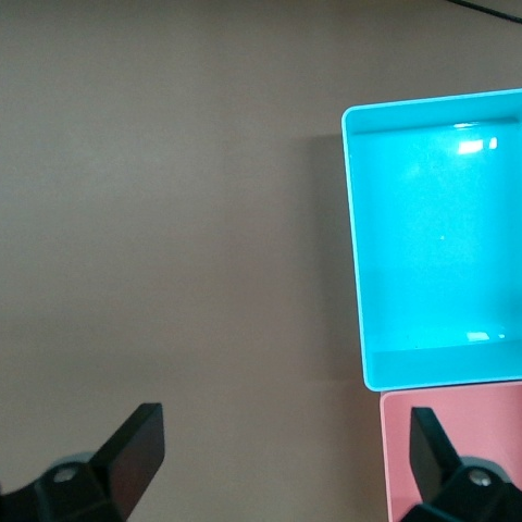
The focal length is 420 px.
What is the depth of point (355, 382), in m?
0.59
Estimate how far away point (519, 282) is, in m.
0.56
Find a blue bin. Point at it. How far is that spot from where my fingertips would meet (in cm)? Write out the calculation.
Where the fingertips would meet: pixel (290, 415), depth: about 16.4 cm
Blue bin: pixel (459, 179), depth: about 54.3 cm
Forward = object depth - fingertip depth = 54.3 - 16.4 = 37.9 cm
Right of the fingertips: about 19.3 cm
Down from the fingertips: about -16.7 cm
Straight-line distance = sqrt(forward^2 + right^2 + down^2) = sqrt(37.9^2 + 19.3^2 + (-16.7)^2) = 45.7 cm
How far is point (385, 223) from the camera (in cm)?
55.4
